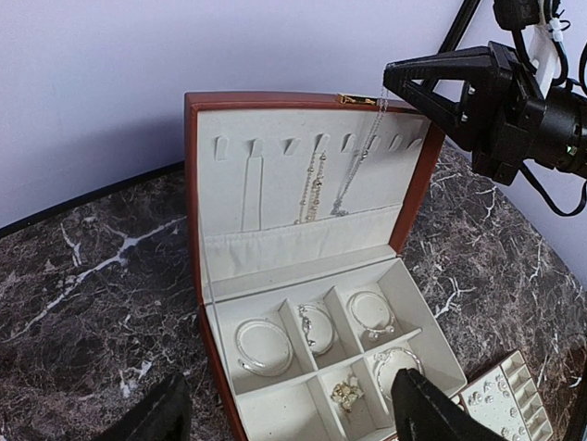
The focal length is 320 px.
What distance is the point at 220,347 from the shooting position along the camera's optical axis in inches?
9.23

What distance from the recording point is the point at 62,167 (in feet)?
1.064

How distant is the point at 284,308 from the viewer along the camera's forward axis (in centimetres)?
31.6

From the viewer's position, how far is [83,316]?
0.269 metres

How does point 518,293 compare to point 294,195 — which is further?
point 518,293

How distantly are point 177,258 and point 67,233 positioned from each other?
0.148 metres

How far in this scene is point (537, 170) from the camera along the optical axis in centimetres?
62.5

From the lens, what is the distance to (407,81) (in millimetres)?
203

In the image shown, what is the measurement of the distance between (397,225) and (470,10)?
26.20 inches

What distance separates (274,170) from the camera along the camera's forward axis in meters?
0.237

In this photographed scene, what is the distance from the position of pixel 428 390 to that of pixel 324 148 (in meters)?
0.198

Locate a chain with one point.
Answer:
[364, 154]

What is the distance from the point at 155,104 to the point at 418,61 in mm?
314

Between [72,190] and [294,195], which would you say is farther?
[72,190]

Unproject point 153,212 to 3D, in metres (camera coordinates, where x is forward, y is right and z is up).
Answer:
(0.375, -0.177, 0.010)

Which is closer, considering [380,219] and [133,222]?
[380,219]

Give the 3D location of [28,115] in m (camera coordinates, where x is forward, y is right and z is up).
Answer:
(0.247, -0.287, 0.115)

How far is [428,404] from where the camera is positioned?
6.8cm
